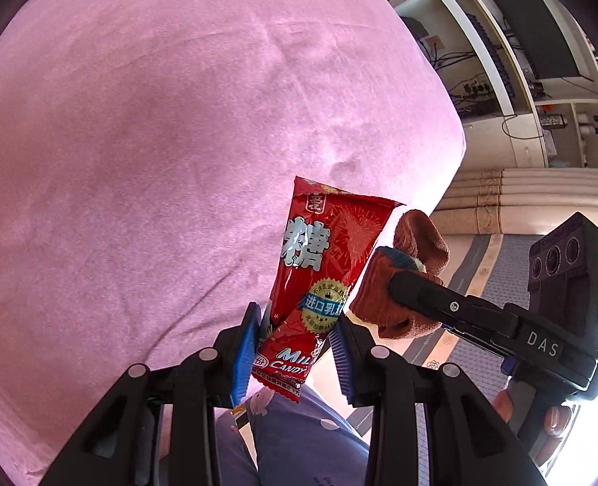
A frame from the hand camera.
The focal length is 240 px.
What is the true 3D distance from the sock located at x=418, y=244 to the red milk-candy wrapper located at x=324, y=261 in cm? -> 7.8 cm
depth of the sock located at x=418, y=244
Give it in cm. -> 14.2 cm
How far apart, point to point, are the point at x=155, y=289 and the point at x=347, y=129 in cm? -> 25.2 cm
